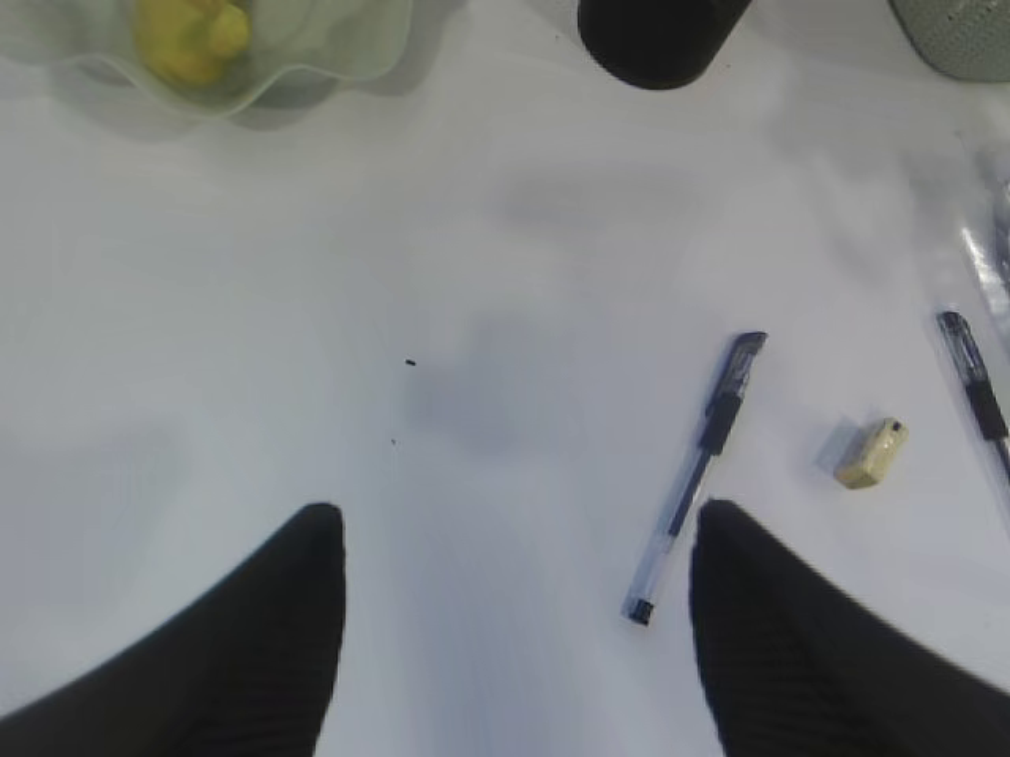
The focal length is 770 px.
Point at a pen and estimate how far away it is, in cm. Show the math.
Location: (693, 475)
Edges: (633, 622), (752, 331)
Apparent size = sqrt((752 - 633)^2 + (622 - 331)^2) = 314 px
Real size: about 14.7 cm
Depth = focal length * real size / apparent size = 770 * 14.7 / 314 = 36.0 cm
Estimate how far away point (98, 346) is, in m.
0.316
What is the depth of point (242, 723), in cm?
7.9
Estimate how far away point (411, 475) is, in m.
0.324
